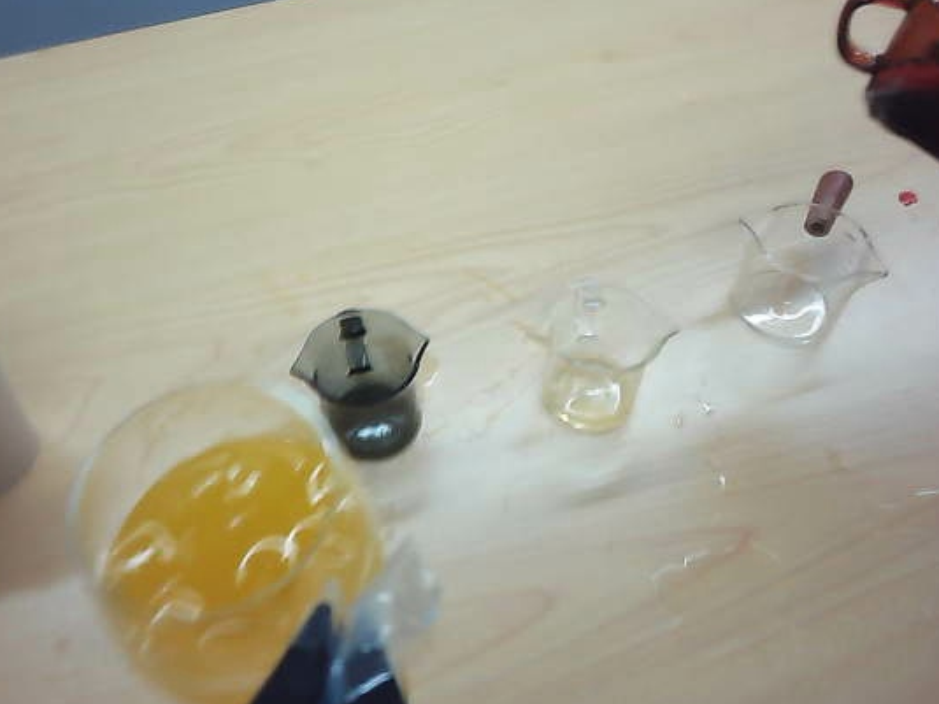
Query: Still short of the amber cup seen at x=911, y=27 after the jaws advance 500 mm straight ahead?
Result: nope
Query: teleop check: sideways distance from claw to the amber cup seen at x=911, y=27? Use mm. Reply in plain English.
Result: Measured left/right from the fingertips, the amber cup seen at x=911, y=27 sits 208 mm to the right.
